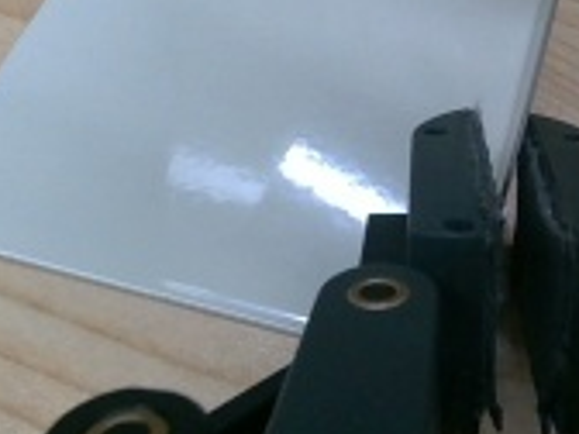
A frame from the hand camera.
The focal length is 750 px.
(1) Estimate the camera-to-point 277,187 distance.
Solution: About 4.7 in.
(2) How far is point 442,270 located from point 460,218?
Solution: About 0.2 in.
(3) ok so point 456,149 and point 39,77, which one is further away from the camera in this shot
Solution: Point 39,77.
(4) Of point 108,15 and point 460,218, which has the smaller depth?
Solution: Point 460,218.
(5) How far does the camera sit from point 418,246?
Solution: About 2.9 in.
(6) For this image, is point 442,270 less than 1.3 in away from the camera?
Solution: Nope.
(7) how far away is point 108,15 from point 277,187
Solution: About 1.9 in.
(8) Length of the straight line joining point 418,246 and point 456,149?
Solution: About 0.7 in.
